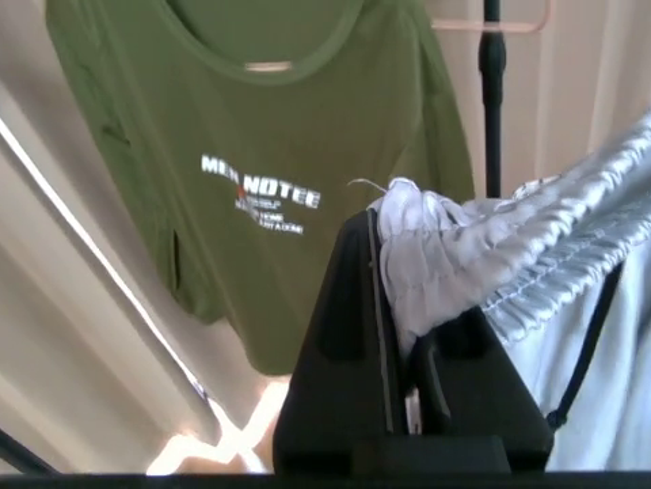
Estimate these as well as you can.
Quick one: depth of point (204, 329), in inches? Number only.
31.6
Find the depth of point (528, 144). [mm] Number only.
873
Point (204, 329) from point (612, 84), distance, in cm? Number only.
95.0
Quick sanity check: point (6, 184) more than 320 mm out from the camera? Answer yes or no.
yes
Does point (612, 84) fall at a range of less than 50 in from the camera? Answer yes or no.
yes
